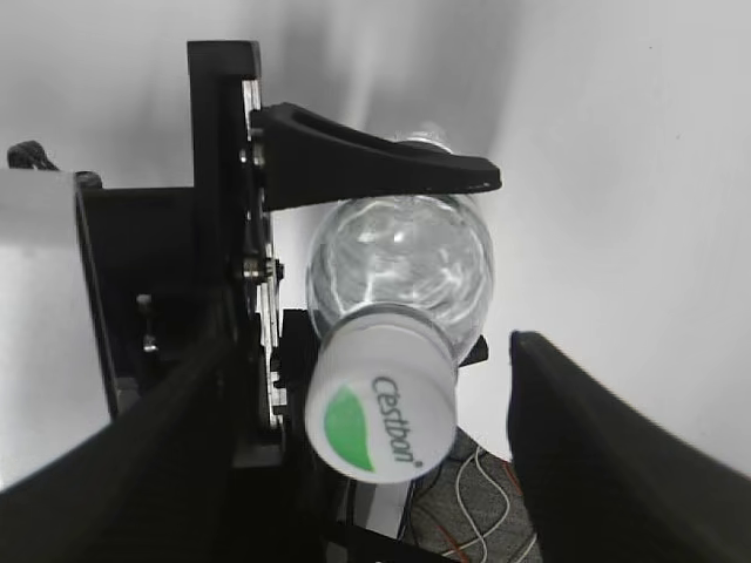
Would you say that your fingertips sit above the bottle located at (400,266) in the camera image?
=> No.
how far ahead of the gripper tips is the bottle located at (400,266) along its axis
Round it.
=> Projected onto the approach axis, the distance from the fingertips to the bottle located at (400,266) comes to 4 centimetres.
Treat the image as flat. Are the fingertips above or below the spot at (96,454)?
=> In the image, the fingertips are above the spot at (96,454).
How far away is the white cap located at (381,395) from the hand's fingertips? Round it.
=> The gap between the jaw tips and the white cap located at (381,395) is about 1 centimetre.
